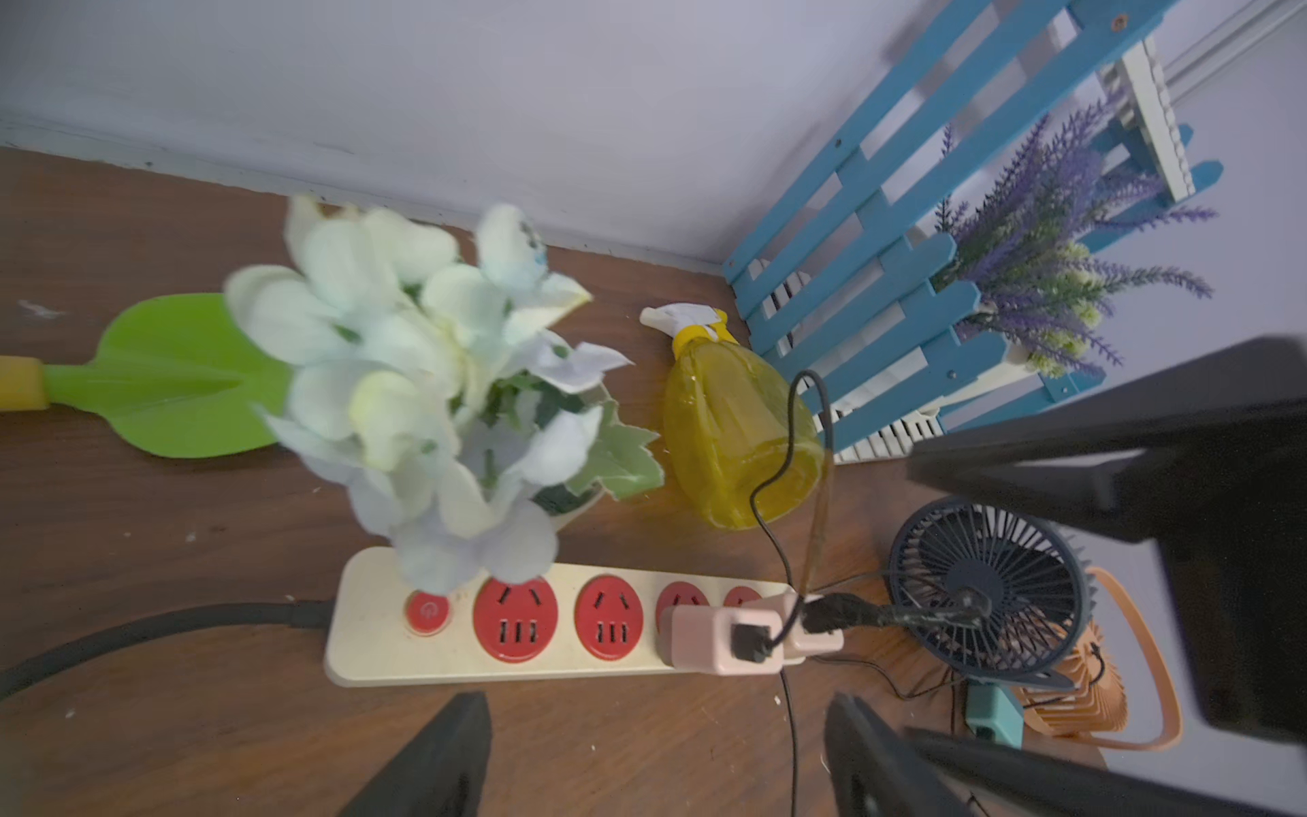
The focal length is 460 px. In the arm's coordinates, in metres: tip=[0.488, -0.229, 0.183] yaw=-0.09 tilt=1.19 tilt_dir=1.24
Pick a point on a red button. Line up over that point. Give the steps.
Red button: at (424, 608)
Where the gripper would land: (470, 753)
Offset right in the picture ≈ -0.037 m
Offset up in the picture ≈ 0.046 m
Picture right, in the arm's axes = (cos(yaw), sin(yaw)) = (cos(-0.09), sin(-0.09)) = (0.996, -0.090)
Picture up, in the arm's axes = (-sin(yaw), cos(yaw)) = (0.090, 0.996)
Move = offset right × picture right + offset up × picture up = -0.037 × (0.996, -0.090) + 0.046 × (0.090, 0.996) = (-0.033, 0.049) m
Target = tip + move = (0.488, -0.229) + (-0.033, 0.049) = (0.455, -0.180) m
Length of the move = √((-0.033)² + 0.049²) = 0.059 m
Already lined up (within 0.02 m)? 0.059 ≥ 0.02, so no
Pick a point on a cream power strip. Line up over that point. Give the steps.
Cream power strip: at (569, 625)
Where the gripper would land: (470, 753)
Offset right in the picture ≈ 0.031 m
Offset up in the picture ≈ 0.050 m
Picture right, in the arm's axes = (cos(yaw), sin(yaw)) = (cos(-0.09), sin(-0.09)) = (0.996, -0.090)
Picture up, in the arm's axes = (-sin(yaw), cos(yaw)) = (0.090, 0.996)
Move = offset right × picture right + offset up × picture up = 0.031 × (0.996, -0.090) + 0.050 × (0.090, 0.996) = (0.035, 0.047) m
Target = tip + move = (0.488, -0.229) + (0.035, 0.047) = (0.523, -0.182) m
Length of the move = √(0.035² + 0.047²) = 0.059 m
Already lined up (within 0.02 m)? 0.059 ≥ 0.02, so no
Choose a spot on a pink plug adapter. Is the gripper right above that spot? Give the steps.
Pink plug adapter: at (696, 628)
Where the gripper would land: (470, 753)
Offset right in the picture ≈ 0.087 m
Offset up in the picture ≈ 0.049 m
Picture right, in the arm's axes = (cos(yaw), sin(yaw)) = (cos(-0.09), sin(-0.09)) = (0.996, -0.090)
Picture up, in the arm's axes = (-sin(yaw), cos(yaw)) = (0.090, 0.996)
Move = offset right × picture right + offset up × picture up = 0.087 × (0.996, -0.090) + 0.049 × (0.090, 0.996) = (0.091, 0.041) m
Target = tip + move = (0.488, -0.229) + (0.091, 0.041) = (0.579, -0.188) m
Length of the move = √(0.091² + 0.041²) = 0.100 m
Lined up (within 0.02 m)? 0.100 ≥ 0.02, so no
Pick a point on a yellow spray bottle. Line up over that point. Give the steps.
Yellow spray bottle: at (723, 401)
Where the gripper would land: (470, 753)
Offset right in the picture ≈ 0.100 m
Offset up in the picture ≈ 0.177 m
Picture right, in the arm's axes = (cos(yaw), sin(yaw)) = (cos(-0.09), sin(-0.09)) = (0.996, -0.090)
Picture up, in the arm's axes = (-sin(yaw), cos(yaw)) = (0.090, 0.996)
Move = offset right × picture right + offset up × picture up = 0.100 × (0.996, -0.090) + 0.177 × (0.090, 0.996) = (0.116, 0.167) m
Target = tip + move = (0.488, -0.229) + (0.116, 0.167) = (0.604, -0.062) m
Length of the move = √(0.116² + 0.167²) = 0.203 m
Already lined up (within 0.02 m)? 0.203 ≥ 0.02, so no
